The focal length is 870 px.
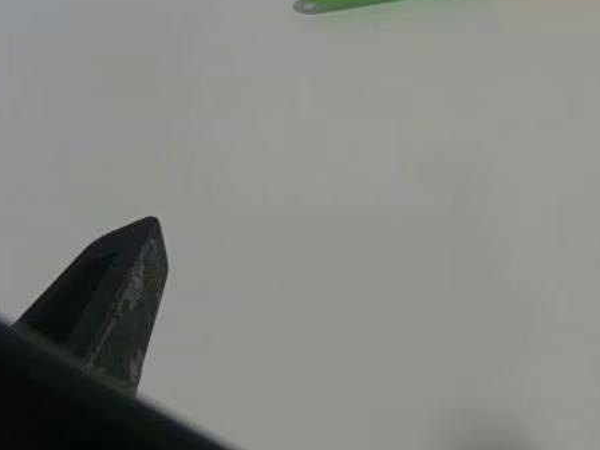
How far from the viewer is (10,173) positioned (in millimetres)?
338

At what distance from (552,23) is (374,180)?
0.389 ft

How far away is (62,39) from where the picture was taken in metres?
0.402

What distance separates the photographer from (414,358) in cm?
24.7

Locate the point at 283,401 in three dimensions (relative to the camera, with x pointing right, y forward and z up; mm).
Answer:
(-4, 243, -50)

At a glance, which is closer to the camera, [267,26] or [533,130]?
[533,130]

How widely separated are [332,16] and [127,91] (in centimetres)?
9.4

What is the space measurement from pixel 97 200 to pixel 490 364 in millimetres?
155

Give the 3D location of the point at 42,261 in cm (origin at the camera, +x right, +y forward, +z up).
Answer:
(-8.4, 30.0, -1.3)

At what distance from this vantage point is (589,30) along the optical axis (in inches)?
13.83

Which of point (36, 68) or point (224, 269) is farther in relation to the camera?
point (36, 68)

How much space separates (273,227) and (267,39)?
116 mm

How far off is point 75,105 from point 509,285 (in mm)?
196

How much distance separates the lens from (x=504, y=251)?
10.69 inches

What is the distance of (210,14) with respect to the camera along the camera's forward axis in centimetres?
40.2

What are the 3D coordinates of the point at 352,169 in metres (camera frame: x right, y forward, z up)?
(0.020, 0.310, 0.020)

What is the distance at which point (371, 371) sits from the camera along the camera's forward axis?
24.6cm

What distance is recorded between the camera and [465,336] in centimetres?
24.9

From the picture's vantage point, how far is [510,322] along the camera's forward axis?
251mm

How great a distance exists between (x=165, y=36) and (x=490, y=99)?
15.0 centimetres

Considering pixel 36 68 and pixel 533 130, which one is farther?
pixel 36 68
